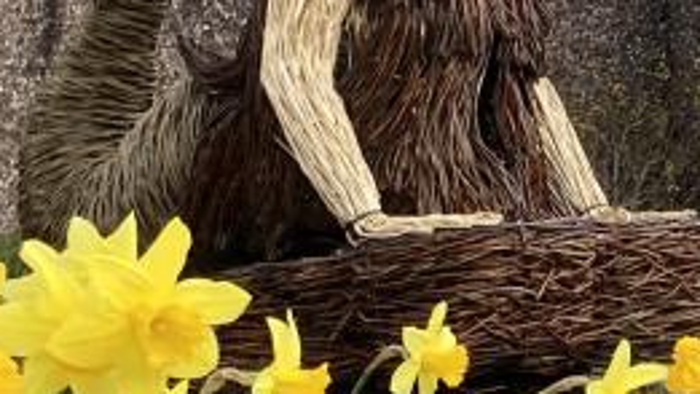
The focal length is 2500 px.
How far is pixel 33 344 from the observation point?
3.82 feet

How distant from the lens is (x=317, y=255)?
14.3ft

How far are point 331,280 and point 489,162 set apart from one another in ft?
1.71

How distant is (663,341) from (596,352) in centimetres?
12

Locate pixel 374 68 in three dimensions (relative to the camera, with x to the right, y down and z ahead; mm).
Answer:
(41, -222, 4309)

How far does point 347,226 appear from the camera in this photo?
4131 mm

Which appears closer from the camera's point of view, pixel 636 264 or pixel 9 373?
pixel 9 373

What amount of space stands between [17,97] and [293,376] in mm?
8039

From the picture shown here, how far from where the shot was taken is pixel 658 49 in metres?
10.7

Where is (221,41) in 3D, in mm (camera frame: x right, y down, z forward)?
(-510, -617, 9956)

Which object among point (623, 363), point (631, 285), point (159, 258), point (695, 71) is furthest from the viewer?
point (695, 71)

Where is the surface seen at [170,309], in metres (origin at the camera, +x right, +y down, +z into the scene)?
(-0.08, 0.05, 1.16)

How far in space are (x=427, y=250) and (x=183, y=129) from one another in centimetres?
71

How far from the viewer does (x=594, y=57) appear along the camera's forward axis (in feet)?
34.9

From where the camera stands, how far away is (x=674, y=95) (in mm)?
10477

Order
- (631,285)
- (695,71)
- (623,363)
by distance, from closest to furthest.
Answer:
1. (623,363)
2. (631,285)
3. (695,71)

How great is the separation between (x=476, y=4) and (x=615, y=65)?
6422mm

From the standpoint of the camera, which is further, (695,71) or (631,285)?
(695,71)

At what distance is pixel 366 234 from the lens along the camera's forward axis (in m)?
4.09

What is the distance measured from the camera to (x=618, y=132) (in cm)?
1043

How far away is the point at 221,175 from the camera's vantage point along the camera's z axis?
4.45 metres

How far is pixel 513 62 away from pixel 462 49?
18cm

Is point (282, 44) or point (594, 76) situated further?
point (594, 76)
